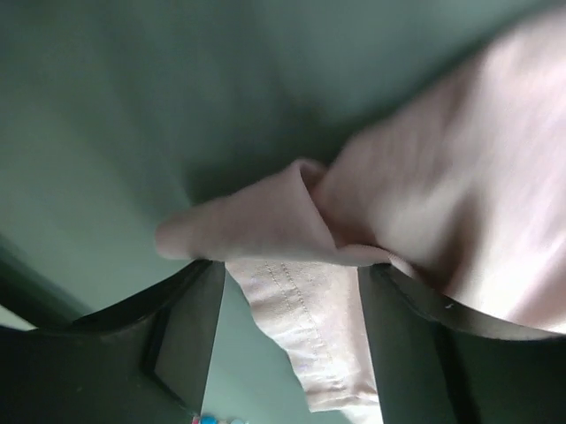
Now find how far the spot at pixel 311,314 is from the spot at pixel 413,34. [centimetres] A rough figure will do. 13 cm.
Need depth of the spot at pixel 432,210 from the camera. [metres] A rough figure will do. 0.12 m.
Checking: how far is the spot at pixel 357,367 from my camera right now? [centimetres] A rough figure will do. 19 cm.
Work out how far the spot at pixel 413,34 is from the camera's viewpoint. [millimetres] 99 mm.
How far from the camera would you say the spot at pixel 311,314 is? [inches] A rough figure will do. 7 in.
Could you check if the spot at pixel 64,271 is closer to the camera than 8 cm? No.
